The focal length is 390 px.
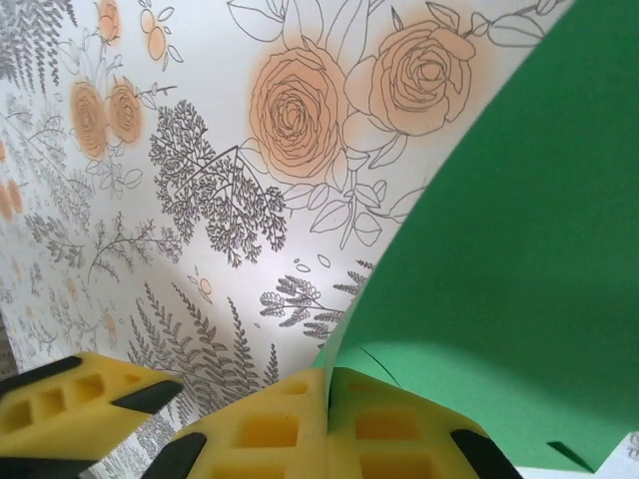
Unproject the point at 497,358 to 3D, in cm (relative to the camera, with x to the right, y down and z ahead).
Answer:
(4.5, 3.1, 9.9)

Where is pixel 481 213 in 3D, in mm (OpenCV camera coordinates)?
(38, -6, 92)

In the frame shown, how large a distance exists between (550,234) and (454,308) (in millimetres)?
30

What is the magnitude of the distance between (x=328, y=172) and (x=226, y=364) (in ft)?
0.360

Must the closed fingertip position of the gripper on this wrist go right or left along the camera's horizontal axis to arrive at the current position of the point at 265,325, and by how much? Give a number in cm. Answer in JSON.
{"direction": "left", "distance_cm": 2.4}

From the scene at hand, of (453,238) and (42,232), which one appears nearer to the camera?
(453,238)

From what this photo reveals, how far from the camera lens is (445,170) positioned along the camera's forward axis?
0.312 ft

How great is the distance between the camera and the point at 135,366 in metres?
0.156

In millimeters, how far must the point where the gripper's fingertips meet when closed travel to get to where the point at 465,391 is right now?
41

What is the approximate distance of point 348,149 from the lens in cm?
11.1

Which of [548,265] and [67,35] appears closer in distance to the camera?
[548,265]

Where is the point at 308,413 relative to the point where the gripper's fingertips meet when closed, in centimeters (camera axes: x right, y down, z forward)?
(-0.4, -0.5, -2.4)

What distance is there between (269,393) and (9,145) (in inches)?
13.36

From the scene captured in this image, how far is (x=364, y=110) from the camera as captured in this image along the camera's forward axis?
0.105 metres

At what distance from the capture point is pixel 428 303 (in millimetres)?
105

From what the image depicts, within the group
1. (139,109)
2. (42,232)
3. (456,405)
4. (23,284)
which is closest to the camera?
(456,405)

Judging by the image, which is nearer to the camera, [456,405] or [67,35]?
[456,405]

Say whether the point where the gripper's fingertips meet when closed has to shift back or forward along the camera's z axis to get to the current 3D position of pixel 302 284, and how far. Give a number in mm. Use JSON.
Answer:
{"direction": "forward", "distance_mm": 43}

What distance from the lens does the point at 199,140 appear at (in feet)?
0.501

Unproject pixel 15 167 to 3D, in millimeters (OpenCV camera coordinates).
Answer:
(-241, -57, 302)

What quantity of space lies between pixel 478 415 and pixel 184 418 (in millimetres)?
178

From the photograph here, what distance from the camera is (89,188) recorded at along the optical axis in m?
0.226

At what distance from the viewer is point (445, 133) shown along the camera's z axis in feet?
0.307

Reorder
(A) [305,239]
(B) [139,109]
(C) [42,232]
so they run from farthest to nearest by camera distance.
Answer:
1. (C) [42,232]
2. (B) [139,109]
3. (A) [305,239]

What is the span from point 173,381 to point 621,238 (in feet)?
0.510

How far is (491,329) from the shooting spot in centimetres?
9.8

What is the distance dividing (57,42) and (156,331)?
16.6cm
